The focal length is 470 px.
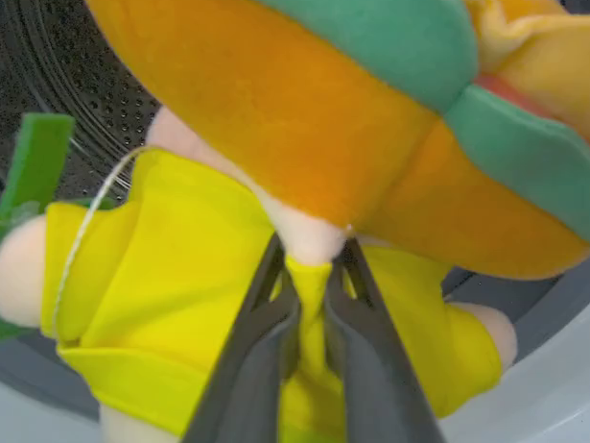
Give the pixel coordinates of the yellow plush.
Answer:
(164,302)

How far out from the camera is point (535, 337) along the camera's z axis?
22.5cm

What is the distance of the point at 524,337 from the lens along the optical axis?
8.84 inches

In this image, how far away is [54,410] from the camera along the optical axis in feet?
0.739

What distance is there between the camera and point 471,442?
0.268 m

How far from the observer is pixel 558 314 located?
217 millimetres

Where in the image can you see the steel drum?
(31,69)

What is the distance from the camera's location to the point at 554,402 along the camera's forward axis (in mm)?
256

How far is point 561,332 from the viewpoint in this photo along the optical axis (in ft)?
0.754

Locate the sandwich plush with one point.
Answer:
[251, 100]
